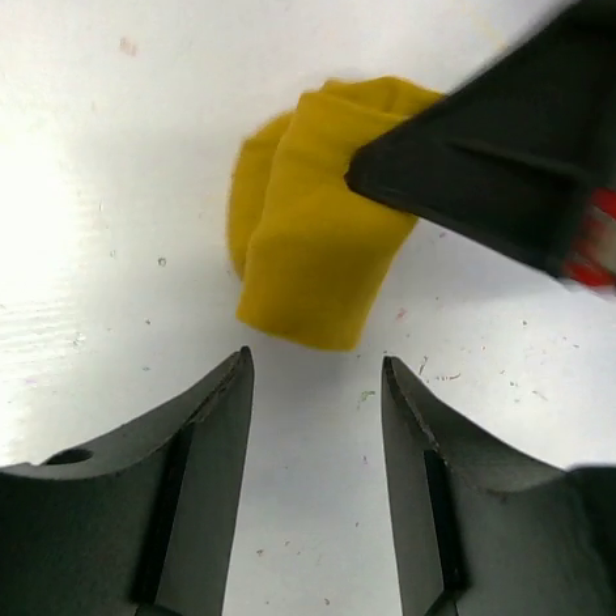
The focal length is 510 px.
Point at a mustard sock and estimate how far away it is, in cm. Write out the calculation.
Position in the image: (315, 246)
Opposite edges: (298, 341), (345, 83)
Size in the image = sqrt((345 - 298)^2 + (341 - 83)^2) = 262 px
Real size ≈ 9.0 cm
Distance from the camera = focal length * real size / size in the image = 510 * 9.0 / 262 = 17.5 cm
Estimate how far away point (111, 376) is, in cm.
18.4
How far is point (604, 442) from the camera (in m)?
0.299
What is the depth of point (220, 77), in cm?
19.0
